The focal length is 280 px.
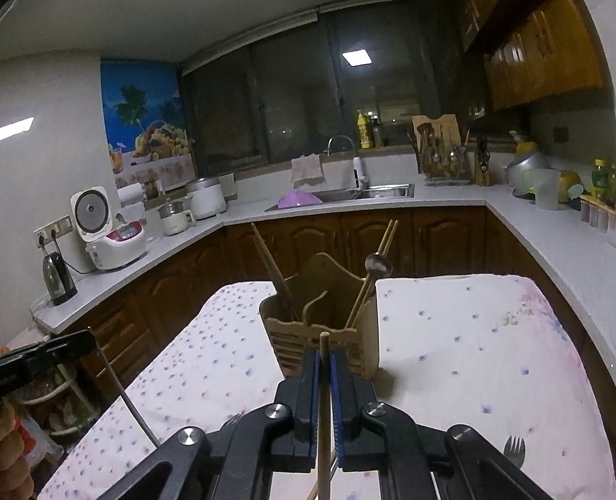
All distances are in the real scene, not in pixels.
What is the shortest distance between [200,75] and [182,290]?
200.4cm

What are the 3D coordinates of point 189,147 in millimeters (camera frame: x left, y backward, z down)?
(1072, -2297, -956)

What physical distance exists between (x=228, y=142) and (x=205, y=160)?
0.969 feet

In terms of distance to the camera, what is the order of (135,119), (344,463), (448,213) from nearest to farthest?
(344,463)
(448,213)
(135,119)

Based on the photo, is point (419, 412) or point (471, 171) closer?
point (419, 412)

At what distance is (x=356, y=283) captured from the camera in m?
0.368

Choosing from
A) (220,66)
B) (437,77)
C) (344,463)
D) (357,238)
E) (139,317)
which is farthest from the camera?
(220,66)

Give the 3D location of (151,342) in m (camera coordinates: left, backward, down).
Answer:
(0.732, -1.114, 0.408)

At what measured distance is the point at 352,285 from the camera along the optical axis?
372 mm

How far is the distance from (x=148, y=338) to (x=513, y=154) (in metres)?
2.267

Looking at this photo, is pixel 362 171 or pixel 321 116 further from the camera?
pixel 321 116

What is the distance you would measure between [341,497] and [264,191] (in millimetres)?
2056

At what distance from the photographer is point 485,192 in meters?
1.200

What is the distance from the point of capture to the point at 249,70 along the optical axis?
1971 millimetres

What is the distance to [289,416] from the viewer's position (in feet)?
0.231

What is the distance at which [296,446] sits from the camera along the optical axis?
0.202 feet

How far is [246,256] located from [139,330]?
0.785 metres

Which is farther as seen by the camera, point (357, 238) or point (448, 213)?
point (357, 238)

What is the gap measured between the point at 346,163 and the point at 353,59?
0.834 metres

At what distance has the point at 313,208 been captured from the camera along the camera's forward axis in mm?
1417

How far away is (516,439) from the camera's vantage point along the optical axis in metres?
0.207

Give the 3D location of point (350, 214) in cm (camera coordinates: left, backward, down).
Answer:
(-20.6, -136.3, -17.5)

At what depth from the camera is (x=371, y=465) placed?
5.8 centimetres
